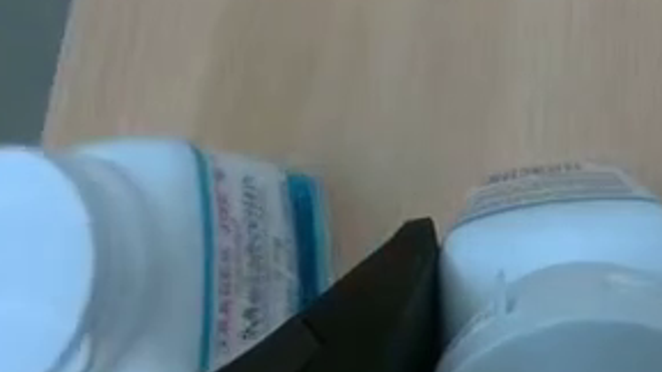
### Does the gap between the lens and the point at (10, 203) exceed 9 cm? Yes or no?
Yes

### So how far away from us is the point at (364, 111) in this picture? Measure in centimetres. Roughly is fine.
19 cm

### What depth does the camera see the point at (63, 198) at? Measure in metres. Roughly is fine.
0.13 m

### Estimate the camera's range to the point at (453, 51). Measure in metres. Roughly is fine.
0.18 m

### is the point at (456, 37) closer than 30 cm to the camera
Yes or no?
Yes

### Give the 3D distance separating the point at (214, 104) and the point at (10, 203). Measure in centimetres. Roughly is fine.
9 cm

